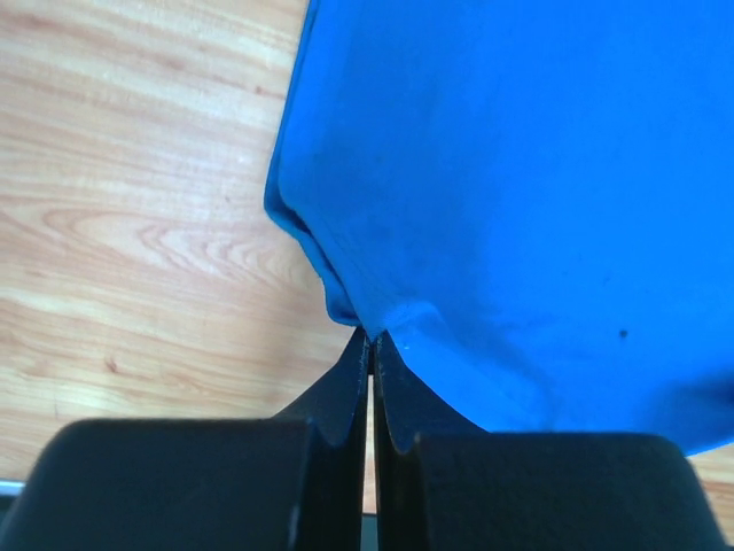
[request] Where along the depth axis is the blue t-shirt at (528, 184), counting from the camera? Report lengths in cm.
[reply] around 24.6 centimeters
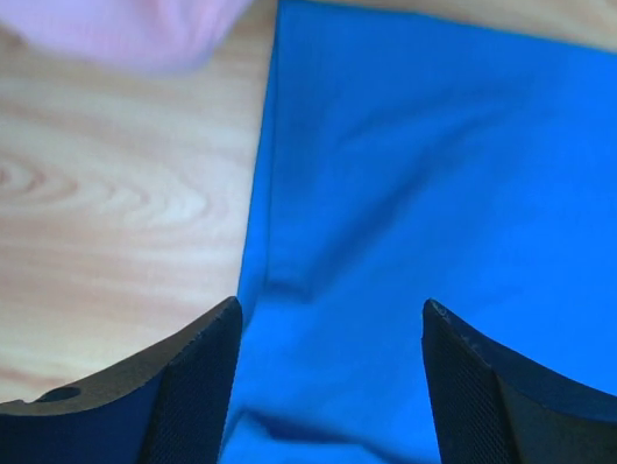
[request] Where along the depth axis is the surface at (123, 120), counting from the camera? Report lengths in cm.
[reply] around 23.3 centimeters
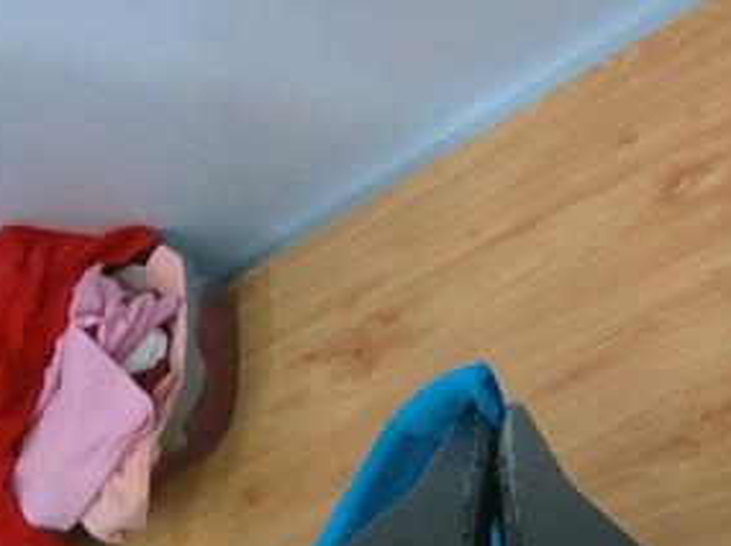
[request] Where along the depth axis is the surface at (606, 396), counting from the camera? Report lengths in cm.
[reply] around 66.4 centimeters
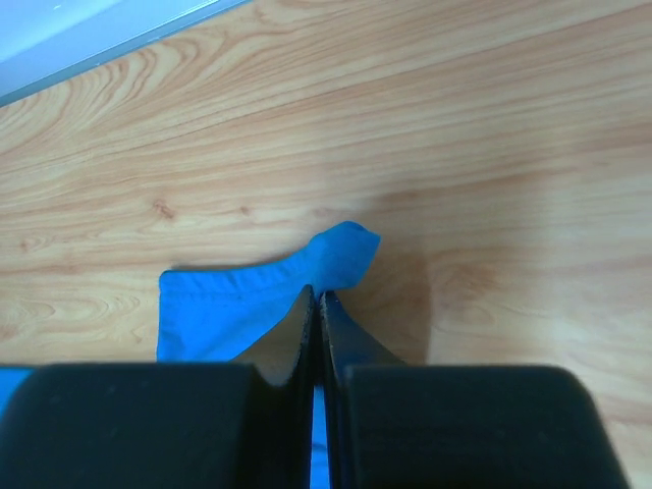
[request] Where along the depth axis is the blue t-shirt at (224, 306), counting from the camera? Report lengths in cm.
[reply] around 22.2 centimeters
